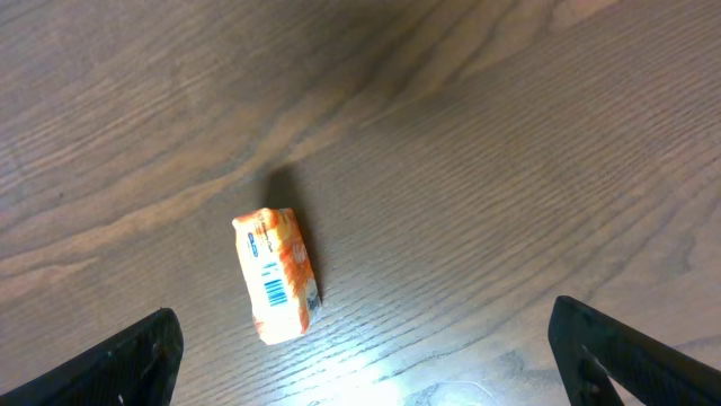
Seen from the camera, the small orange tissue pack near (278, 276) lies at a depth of 205mm.
